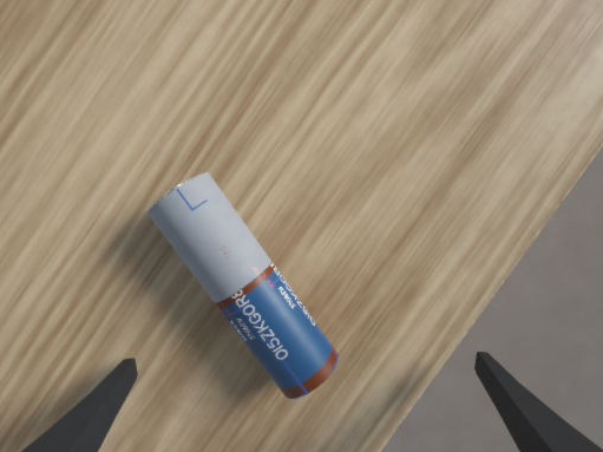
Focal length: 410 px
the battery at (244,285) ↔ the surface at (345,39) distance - 8.3 centimeters
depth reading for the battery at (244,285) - 11.6 centimeters
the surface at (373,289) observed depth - 14.0 centimeters
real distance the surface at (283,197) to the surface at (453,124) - 6.2 centimeters
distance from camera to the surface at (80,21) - 12.6 centimeters
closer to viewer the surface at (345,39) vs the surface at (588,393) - the surface at (345,39)
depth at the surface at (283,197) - 13.5 centimeters
